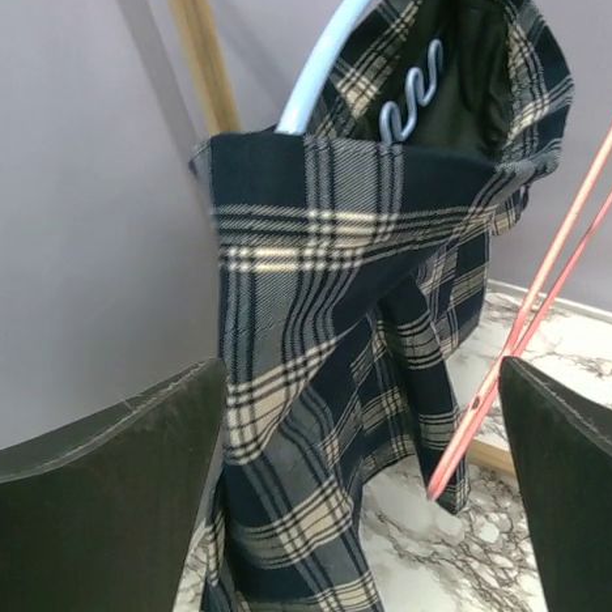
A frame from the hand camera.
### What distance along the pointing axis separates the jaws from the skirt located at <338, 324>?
6.2 centimeters.

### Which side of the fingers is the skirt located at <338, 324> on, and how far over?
Left by 1.3 centimeters.

